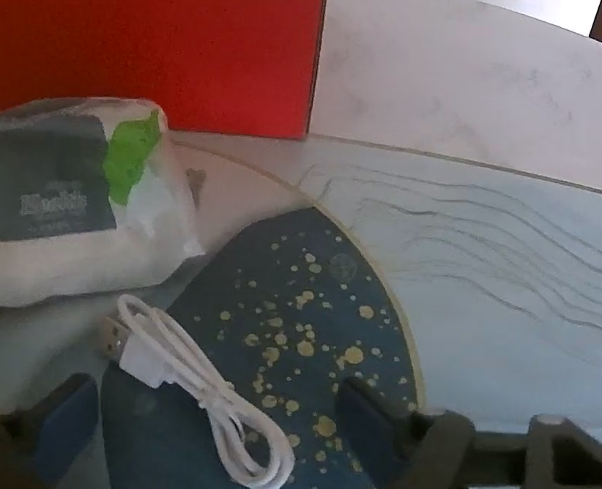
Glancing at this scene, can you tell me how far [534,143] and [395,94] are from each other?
8.8 centimetres

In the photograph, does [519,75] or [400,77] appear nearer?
[400,77]

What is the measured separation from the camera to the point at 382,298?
7.93 inches

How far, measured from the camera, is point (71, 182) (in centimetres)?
16.7

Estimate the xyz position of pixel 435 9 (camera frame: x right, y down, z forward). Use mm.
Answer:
(120, -199, 429)

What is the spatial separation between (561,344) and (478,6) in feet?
1.23

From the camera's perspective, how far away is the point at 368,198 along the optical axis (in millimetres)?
241

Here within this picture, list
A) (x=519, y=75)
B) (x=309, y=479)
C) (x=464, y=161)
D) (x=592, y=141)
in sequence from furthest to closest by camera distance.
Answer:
(x=519, y=75) > (x=592, y=141) > (x=464, y=161) > (x=309, y=479)

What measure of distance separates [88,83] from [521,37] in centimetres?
36.2

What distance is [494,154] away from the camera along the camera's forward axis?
283mm

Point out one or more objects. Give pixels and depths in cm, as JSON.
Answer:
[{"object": "open red cardboard box", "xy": [65, 16], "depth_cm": 20.5}, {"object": "printed tabletop", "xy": [562, 287], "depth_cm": 22.1}]

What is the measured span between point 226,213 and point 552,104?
253 mm

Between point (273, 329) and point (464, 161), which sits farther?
point (464, 161)

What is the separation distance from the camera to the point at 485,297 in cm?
21.0

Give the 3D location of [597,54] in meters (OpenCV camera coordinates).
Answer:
(0.286, -0.178, 0.442)

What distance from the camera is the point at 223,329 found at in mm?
181

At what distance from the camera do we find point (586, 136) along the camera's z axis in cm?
32.0

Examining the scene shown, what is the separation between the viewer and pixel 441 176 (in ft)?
0.86
